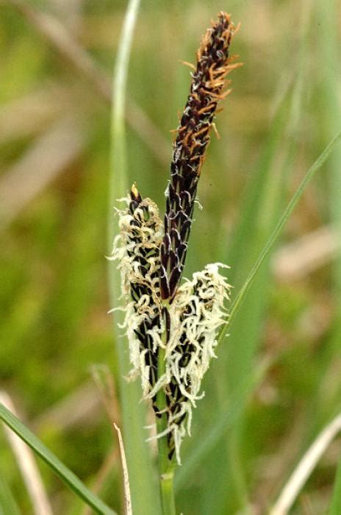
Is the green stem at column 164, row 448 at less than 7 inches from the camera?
Yep.
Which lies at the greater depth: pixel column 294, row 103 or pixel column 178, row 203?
Pixel column 294, row 103 is the more distant one.
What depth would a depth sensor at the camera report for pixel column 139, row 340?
The depth is 3.4 inches.
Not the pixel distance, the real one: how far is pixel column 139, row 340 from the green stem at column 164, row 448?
Straight line: 0.3 inches.
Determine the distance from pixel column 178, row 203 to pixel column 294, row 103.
Around 1.9 inches, point to point.
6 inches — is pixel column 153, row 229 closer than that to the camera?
Yep.
